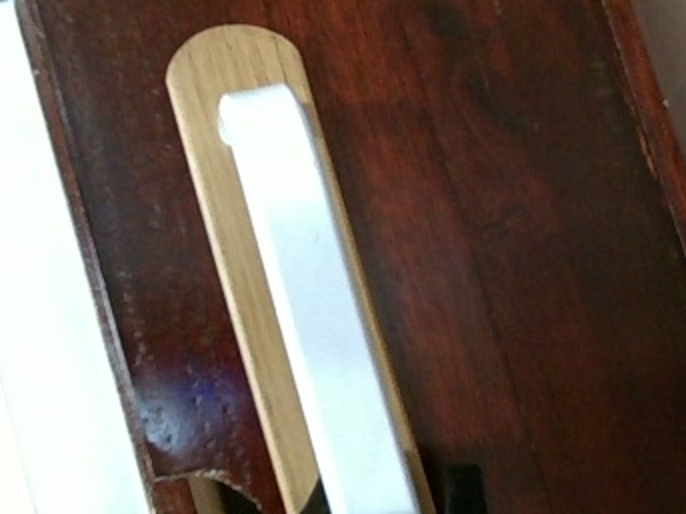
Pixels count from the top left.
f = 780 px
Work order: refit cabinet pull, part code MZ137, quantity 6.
<question>Depth ordering question: the spot at pixel (641, 149) in front of the spot at pixel (147, 355) relative to the camera? (Y/N)</question>
<answer>N</answer>
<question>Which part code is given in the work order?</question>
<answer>The part code is MZ137.</answer>
<question>Is the spot at pixel (627, 173) at a shallower depth than the spot at pixel (365, 433)? (Y/N)</question>
<answer>N</answer>
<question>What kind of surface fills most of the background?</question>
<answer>Dark reddish-brown wood</answer>
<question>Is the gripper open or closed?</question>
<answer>Open, with its fingers apart</answer>
<question>What's the extra depth of the spot at pixel (57, 417) beyond the white handle at (315, 333)? (Unit: mm) Digits only.</question>
<answer>105</answer>
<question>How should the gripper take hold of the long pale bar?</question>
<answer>Grip it across its narrow width with one finger on each long side, and pull gently.</answer>
